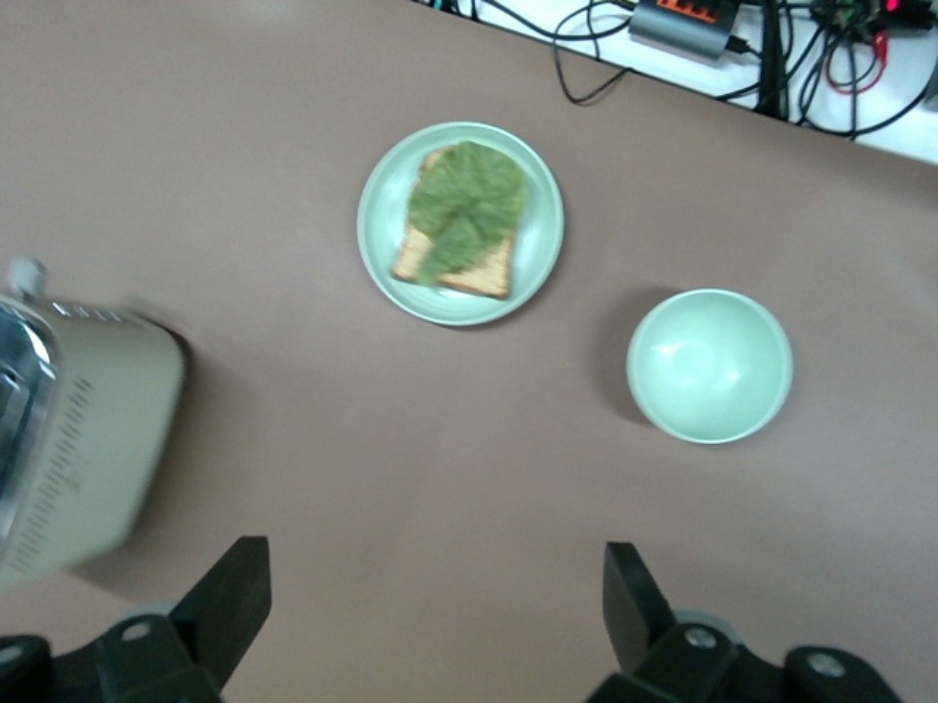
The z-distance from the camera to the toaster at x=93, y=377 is 47.3 cm.
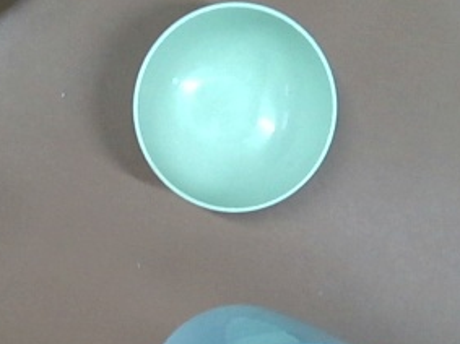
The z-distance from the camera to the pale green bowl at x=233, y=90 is 45.4 cm.
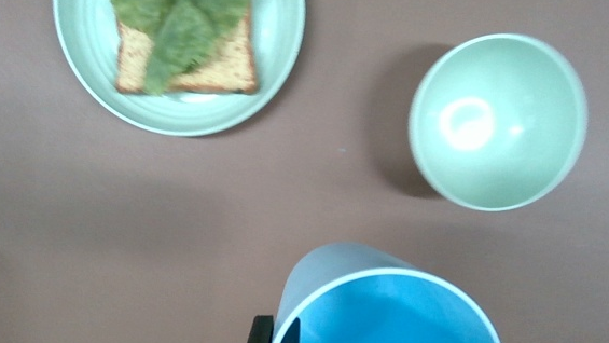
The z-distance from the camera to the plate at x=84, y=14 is 34.0 cm.
